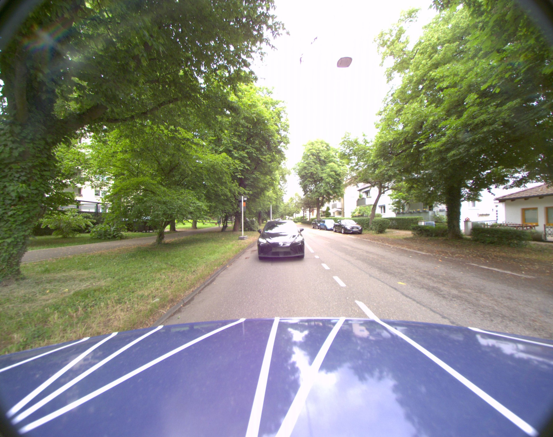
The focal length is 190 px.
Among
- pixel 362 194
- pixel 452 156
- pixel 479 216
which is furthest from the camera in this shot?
pixel 362 194

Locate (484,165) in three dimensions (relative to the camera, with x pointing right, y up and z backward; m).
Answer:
(10.30, 2.72, -9.67)

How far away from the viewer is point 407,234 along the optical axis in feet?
55.9

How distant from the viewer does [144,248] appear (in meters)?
10.1

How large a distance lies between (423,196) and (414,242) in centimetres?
380

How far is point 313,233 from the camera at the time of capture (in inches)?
845

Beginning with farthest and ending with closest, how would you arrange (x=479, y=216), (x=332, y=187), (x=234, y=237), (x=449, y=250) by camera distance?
(x=332, y=187), (x=479, y=216), (x=234, y=237), (x=449, y=250)

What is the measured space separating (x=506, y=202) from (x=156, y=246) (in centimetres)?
2350

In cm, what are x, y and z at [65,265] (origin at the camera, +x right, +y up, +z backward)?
(-665, -141, -609)

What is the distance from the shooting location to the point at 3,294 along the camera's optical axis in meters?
3.37

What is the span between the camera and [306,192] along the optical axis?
4049 cm

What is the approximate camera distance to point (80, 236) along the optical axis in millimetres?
14102

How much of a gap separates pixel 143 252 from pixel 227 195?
4879mm

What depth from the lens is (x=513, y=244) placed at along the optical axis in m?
8.16

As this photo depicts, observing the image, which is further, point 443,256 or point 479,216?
point 479,216

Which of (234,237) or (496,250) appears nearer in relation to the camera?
(496,250)

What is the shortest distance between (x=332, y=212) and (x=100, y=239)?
155 ft

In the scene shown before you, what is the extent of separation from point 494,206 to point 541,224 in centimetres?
749

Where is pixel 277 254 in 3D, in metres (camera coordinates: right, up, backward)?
(0.01, -1.21, -7.00)

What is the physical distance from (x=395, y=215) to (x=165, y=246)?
27.3m

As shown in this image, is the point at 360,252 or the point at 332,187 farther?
the point at 332,187

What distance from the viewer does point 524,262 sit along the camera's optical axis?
681cm

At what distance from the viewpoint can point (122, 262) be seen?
656cm
